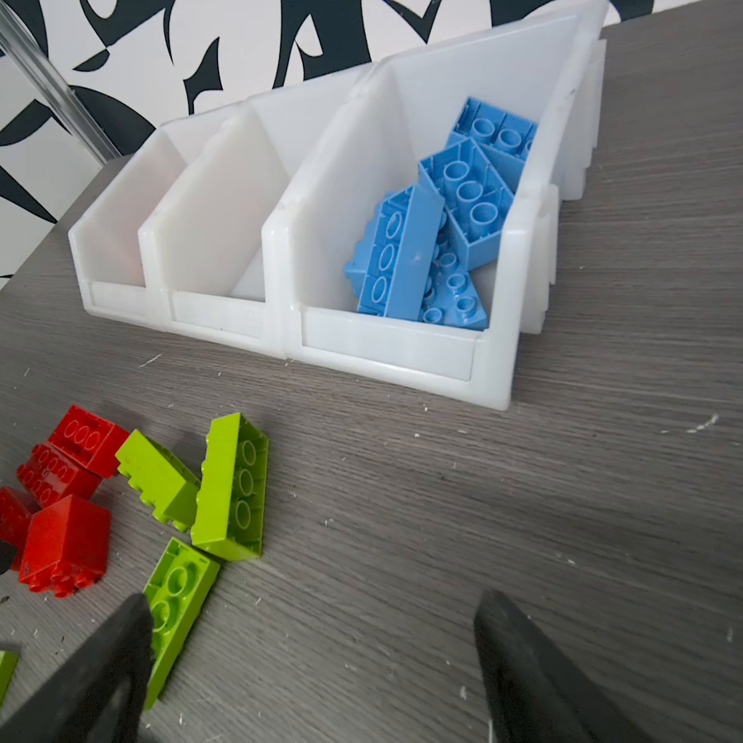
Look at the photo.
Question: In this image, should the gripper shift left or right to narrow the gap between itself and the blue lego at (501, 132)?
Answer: Right

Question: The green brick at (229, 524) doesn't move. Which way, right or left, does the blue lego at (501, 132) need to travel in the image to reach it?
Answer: Left

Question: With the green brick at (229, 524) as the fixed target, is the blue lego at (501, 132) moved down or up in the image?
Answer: Down

